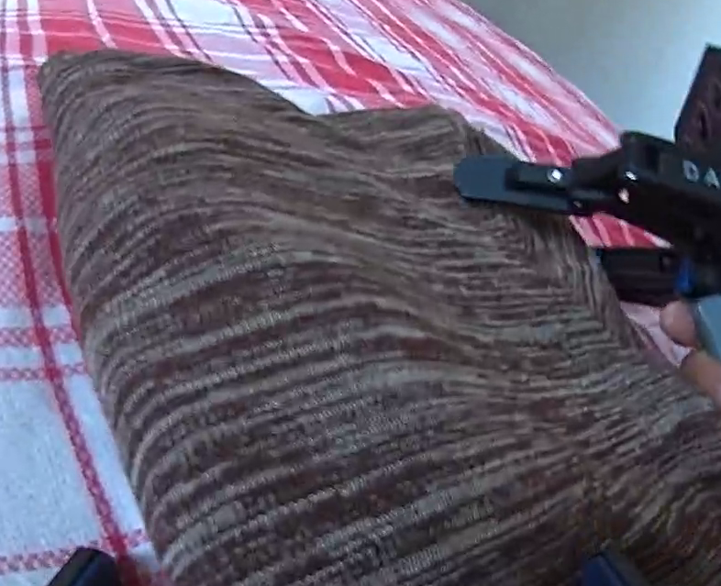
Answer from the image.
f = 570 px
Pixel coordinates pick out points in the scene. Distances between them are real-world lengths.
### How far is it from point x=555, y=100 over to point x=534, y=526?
Approximately 62.3 centimeters.

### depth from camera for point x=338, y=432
Approximately 9.8 centimeters.

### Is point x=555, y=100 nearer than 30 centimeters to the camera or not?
No.

